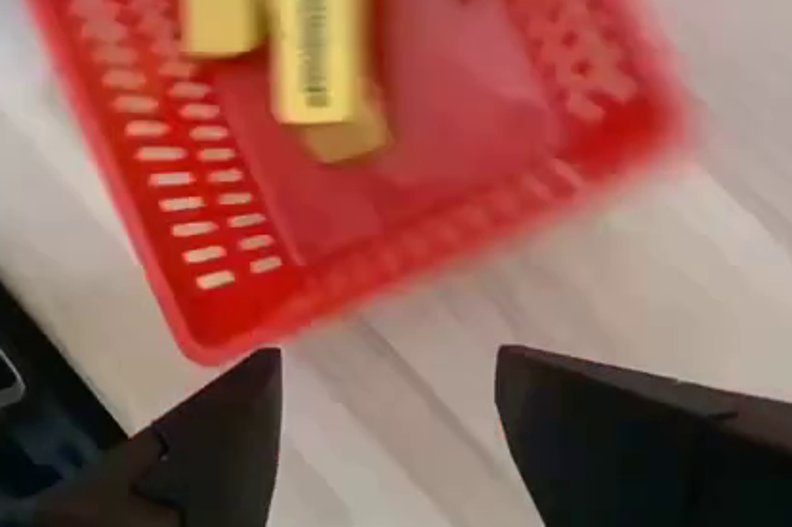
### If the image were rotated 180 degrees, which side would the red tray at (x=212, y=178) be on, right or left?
Right

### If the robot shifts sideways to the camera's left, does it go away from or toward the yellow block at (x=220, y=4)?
Toward

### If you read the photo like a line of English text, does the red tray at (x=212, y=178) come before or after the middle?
Before

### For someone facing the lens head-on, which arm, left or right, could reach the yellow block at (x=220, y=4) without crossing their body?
Right

